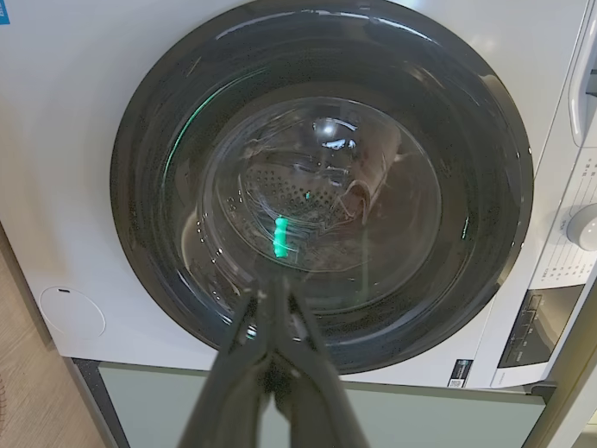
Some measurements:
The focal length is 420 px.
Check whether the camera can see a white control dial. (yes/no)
yes
